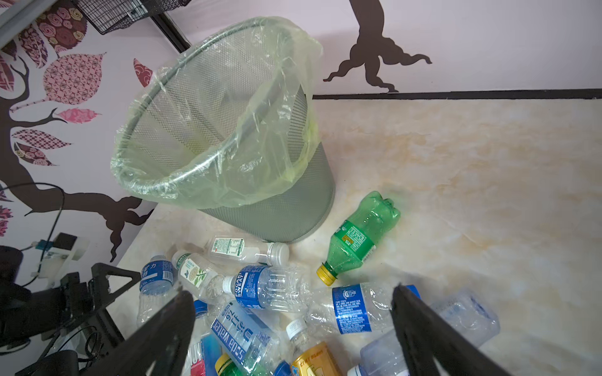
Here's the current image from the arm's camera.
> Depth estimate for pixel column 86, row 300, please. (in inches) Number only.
13.0
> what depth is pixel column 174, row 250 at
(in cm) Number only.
55.1
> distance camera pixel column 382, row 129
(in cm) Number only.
46.1
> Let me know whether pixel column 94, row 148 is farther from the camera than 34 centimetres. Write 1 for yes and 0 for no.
1
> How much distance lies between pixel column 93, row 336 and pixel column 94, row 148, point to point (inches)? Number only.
17.6
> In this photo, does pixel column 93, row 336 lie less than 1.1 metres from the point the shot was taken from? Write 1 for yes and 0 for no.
1
